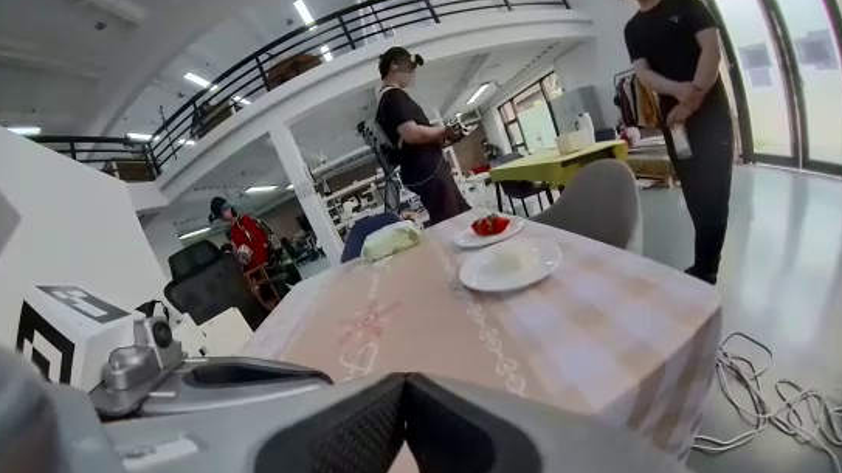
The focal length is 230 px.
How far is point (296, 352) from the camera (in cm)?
33.7
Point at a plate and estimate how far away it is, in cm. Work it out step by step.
Location: (514, 264)
Edges: (459, 278), (562, 252)
Apparent span = √((562 - 459)² + (278 - 252)²) = 106 px
Real span ≈ 15.3 cm
Depth = focal length × real span / apparent span = 230 × 15.3 / 106 = 33.2 cm
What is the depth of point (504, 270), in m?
0.324
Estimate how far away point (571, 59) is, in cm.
302.0
